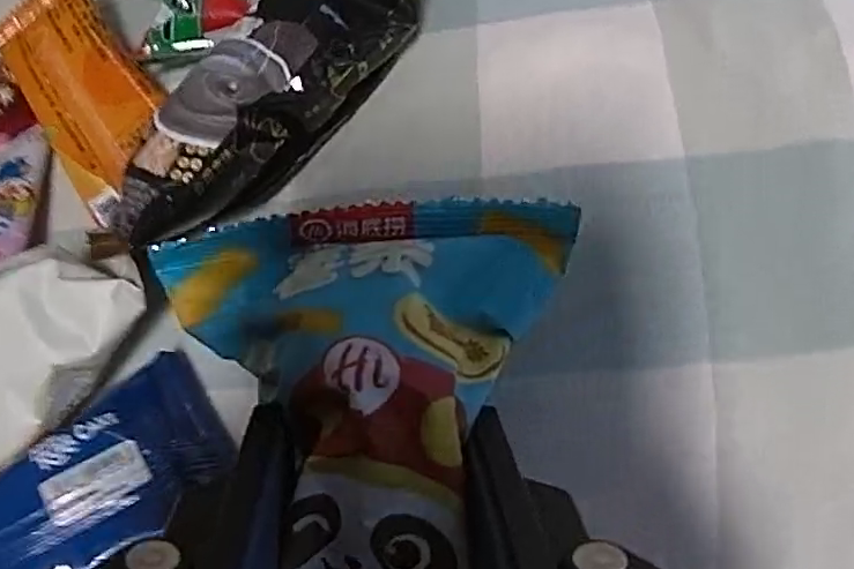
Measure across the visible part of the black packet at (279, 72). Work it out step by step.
Actual size ≈ 3.8 cm
Opposite edges: (239, 34), (337, 128)
Apparent size = sqrt((337 - 239)^2 + (128 - 34)^2) = 136 px
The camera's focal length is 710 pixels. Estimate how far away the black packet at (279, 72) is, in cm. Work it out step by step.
Depth = focal length * actual size / apparent size = 710 * 3.8 / 136 = 19.8 cm
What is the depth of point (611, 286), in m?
0.168
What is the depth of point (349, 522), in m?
0.100
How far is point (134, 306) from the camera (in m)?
0.174
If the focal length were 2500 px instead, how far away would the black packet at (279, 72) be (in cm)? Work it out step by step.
Depth = focal length * actual size / apparent size = 2500 * 3.8 / 136 = 69.9 cm
